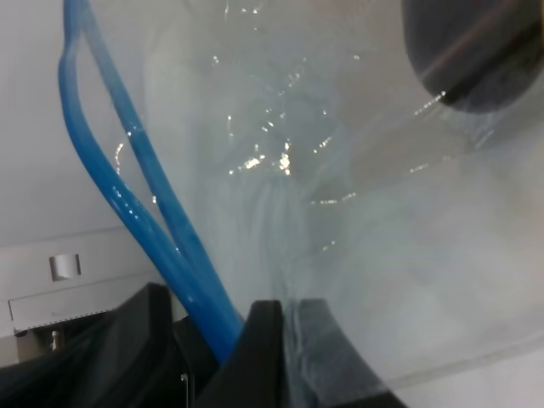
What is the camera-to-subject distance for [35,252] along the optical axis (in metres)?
1.775

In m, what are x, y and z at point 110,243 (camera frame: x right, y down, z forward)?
(-0.581, 0.132, 1.868)

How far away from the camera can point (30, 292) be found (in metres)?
1.816

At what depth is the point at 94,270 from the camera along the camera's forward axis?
1881 mm

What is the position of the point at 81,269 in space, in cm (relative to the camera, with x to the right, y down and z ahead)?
(-68.1, 22.3, 185.9)

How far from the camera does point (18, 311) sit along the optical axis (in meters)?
1.821

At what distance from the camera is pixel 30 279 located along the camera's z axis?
70.87 inches

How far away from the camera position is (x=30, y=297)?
5.971ft

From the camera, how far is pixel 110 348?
118 millimetres

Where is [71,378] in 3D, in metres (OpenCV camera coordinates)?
(-0.037, 0.032, 0.098)

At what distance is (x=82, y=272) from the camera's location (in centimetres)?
186.4

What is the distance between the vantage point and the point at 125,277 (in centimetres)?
193.9
